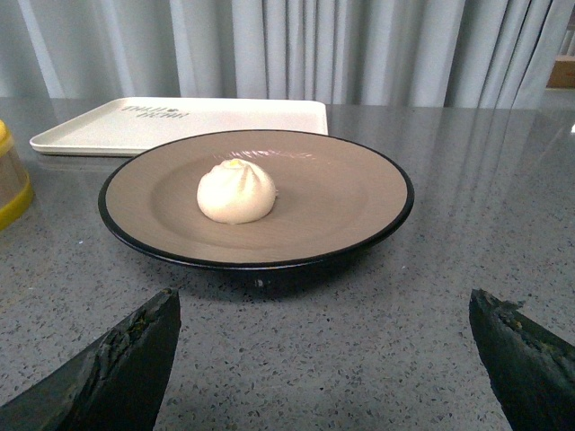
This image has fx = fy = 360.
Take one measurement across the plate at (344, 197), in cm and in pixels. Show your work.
Real span ≈ 21.0 cm
Edge pixels: (99, 199), (412, 199)
Apparent span = 412 − 99 = 313 px
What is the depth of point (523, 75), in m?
0.630
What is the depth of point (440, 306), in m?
0.222
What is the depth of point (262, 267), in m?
0.182
